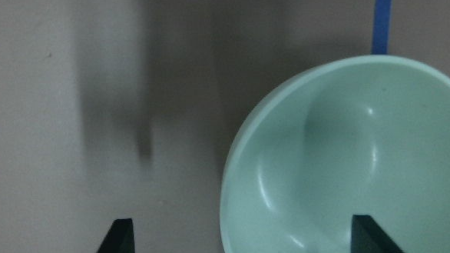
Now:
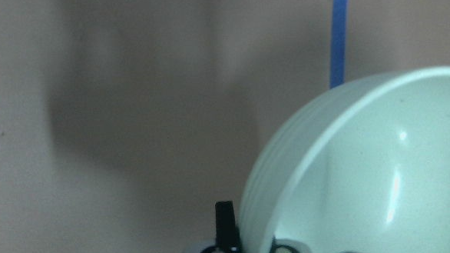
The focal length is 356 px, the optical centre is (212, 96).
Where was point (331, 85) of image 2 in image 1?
[375, 37]
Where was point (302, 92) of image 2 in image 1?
[342, 42]
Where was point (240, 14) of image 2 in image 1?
out of view
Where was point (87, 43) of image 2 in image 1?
out of view
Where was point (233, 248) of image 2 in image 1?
on the gripper
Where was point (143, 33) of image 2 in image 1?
out of view
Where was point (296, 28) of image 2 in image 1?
out of view
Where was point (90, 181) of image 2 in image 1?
[124, 109]
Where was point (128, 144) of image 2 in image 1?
[162, 78]
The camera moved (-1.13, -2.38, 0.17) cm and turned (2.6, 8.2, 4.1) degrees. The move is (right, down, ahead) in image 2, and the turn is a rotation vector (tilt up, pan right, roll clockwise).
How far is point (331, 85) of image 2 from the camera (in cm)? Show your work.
Match in image 1: (375, 37)
Lens distortion: small
With the camera's turn undone = (375, 37) rotated by (-2.6, -8.2, -4.1) degrees = (312, 47)
Shift in y = 47 - 85 = -38 px
Pixels from centre = 47 - 96 = -49 px
Depth = (focal length * move down - pixels from centre * move ahead) / shift = (356 * (-2.38) - (-49) * 0.17) / (-38) = (-847.28 - (-8.33)) / (-38) = -838.95 / (-38) = 22.1 cm
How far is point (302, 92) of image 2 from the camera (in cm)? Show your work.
Match in image 1: (342, 42)
Lens distortion: small
With the camera's turn undone = (342, 42) rotated by (-2.6, -8.2, -4.1) degrees = (283, 53)
Shift in y = 53 - 92 = -39 px
Pixels from centre = 53 - 96 = -43 px
Depth = (focal length * move down - pixels from centre * move ahead) / shift = (356 * (-2.38) - (-43) * 0.17) / (-39) = (-847.28 - (-7.31)) / (-39) = -839.97 / (-39) = 21.5 cm
